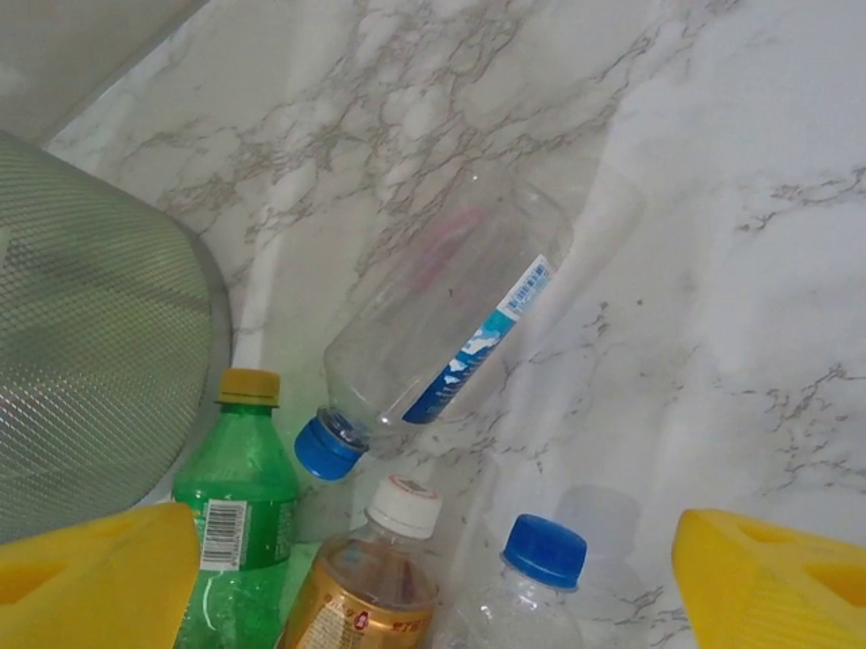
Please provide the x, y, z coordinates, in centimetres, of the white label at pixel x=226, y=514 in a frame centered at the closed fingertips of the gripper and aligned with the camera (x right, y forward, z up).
(-9.6, 15.1, -5.0)
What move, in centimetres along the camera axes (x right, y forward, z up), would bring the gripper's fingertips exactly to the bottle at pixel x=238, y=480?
(-9.3, 15.9, -3.6)
